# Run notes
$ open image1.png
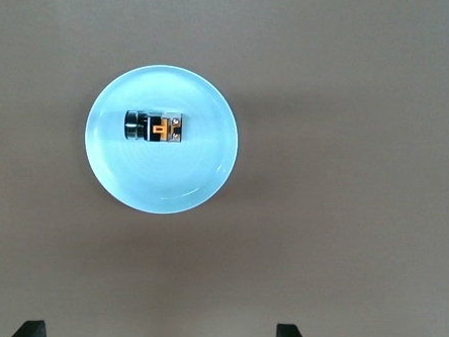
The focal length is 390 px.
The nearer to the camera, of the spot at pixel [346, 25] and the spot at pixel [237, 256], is the spot at pixel [346, 25].
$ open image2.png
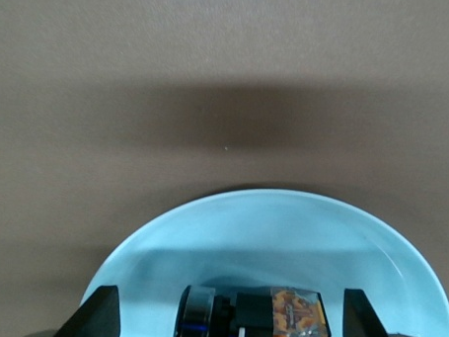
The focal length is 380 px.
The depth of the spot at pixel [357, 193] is 17.9 cm.
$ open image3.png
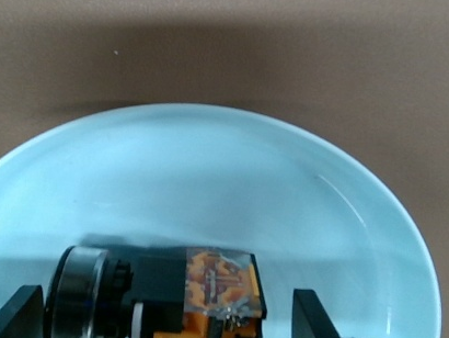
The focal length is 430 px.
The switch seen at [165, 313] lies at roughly 12.7 cm from the camera.
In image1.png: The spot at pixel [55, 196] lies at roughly 49.9 cm from the camera.
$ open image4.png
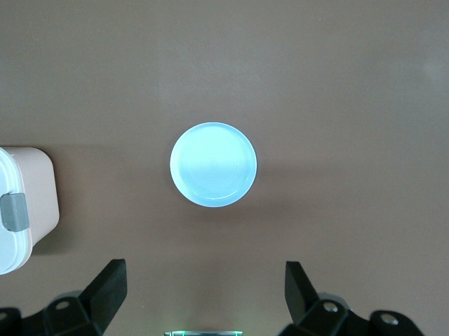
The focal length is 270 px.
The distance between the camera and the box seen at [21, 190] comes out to 45.8 cm.
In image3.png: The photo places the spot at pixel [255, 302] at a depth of 13.3 cm.
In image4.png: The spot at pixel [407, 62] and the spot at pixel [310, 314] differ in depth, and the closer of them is the spot at pixel [310, 314].
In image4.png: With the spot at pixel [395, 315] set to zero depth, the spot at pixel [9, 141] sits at 49.2 cm.
